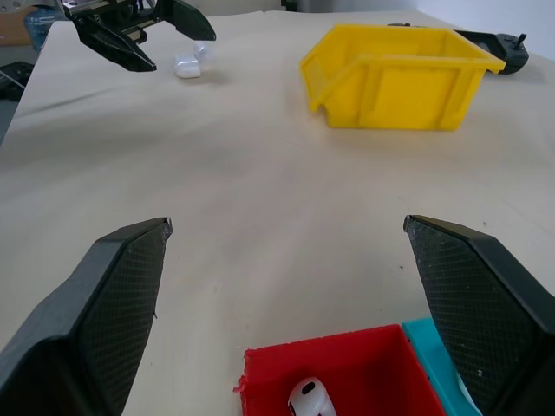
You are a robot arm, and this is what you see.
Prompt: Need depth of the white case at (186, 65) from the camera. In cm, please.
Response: 41.9 cm.

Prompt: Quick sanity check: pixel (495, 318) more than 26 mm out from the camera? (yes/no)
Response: Yes.

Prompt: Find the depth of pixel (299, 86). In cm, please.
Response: 42.9 cm.

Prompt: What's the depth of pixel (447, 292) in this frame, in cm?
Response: 8.1 cm.

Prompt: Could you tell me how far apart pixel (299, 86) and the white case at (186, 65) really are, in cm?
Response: 14.2 cm.

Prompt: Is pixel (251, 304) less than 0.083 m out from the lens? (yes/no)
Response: No.

